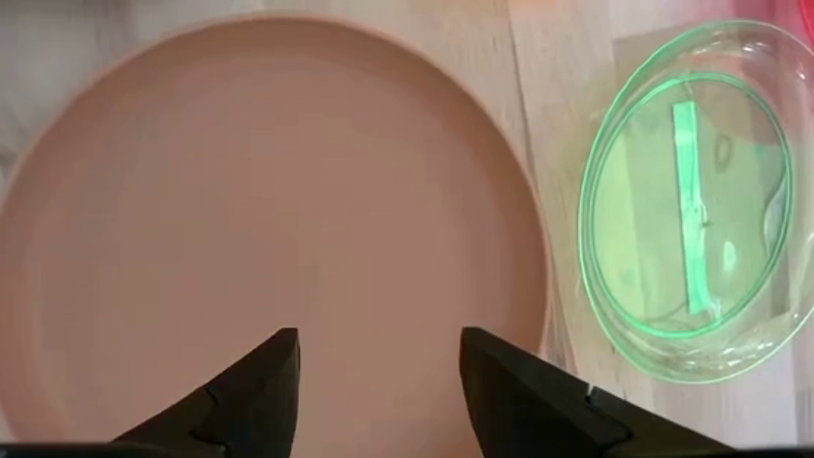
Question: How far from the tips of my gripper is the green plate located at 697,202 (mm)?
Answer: The fingertips are 191 millimeters from the green plate located at 697,202.

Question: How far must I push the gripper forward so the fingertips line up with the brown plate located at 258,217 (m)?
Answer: Around 0.059 meters to go.

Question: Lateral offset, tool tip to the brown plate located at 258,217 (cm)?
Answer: 3.9 centimeters to the left, roughly.

